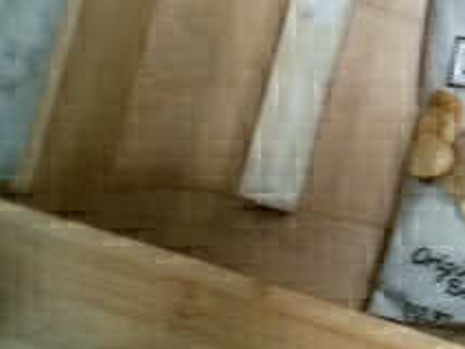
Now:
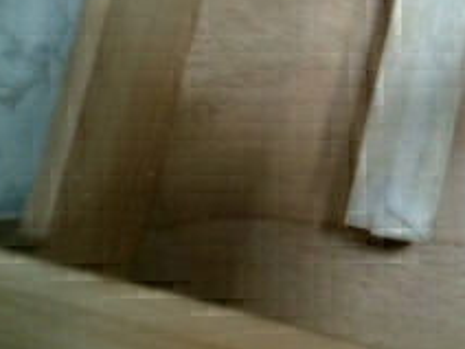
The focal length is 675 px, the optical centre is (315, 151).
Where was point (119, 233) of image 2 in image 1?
[82, 193]
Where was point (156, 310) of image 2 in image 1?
[95, 240]
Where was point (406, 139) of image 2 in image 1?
[283, 139]
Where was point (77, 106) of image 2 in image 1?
[53, 108]
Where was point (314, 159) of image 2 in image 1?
[226, 147]
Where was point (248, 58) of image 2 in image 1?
[183, 71]
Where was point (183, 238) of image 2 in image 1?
[129, 199]
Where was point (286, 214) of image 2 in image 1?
[204, 185]
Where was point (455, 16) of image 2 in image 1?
[321, 55]
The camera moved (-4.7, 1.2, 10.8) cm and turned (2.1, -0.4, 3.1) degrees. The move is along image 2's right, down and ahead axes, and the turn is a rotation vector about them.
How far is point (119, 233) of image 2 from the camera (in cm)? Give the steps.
Same point in image 1: (82, 193)
Lens distortion: small
Corrected for the turn = (82, 193) rotated by (-2.1, 0.4, -3.1) degrees = (90, 230)
Parallax in x = 90 - 119 = -29 px
Pixels from centre = 90 - 315 = -225 px
Depth = (focal length * move right - pixels from centre * move ahead) / parallax = (675 * (-4.7) - (-225) * 10.8) / (-29) = (-3172.5 - (-2430)) / (-29) = -742.5 / (-29) = 25.6 cm
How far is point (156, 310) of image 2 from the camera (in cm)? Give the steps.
Same point in image 1: (95, 240)
Lens distortion: small
Corrected for the turn = (95, 240) rotated by (-2.1, 0.4, -3.1) degrees = (105, 277)
Parallax in x = 105 - 156 = -51 px
Pixels from centre = 105 - 315 = -210 px
Depth = (focal length * move right - pixels from centre * move ahead) / parallax = (675 * (-4.7) - (-210) * 10.8) / (-51) = (-3172.5 - (-2268)) / (-51) = -904.5 / (-51) = 17.7 cm
